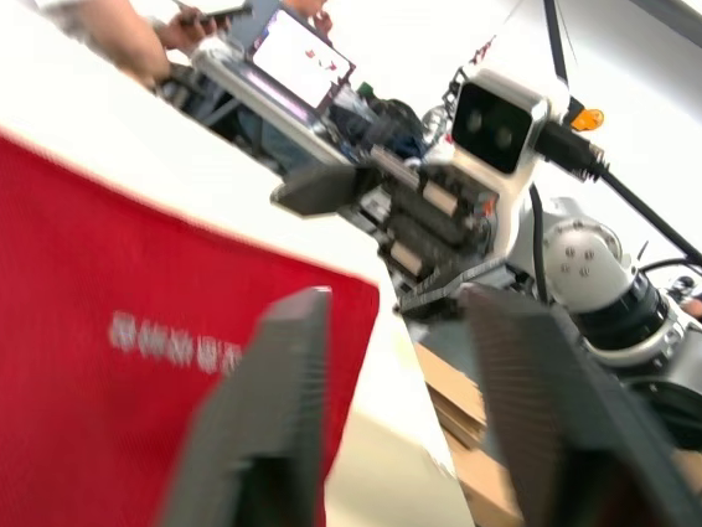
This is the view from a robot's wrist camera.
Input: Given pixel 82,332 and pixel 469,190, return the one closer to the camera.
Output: Pixel 82,332.
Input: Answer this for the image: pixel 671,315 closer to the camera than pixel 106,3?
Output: Yes.
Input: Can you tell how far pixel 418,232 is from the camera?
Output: 9.5 inches.
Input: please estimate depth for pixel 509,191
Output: 9.2 inches.
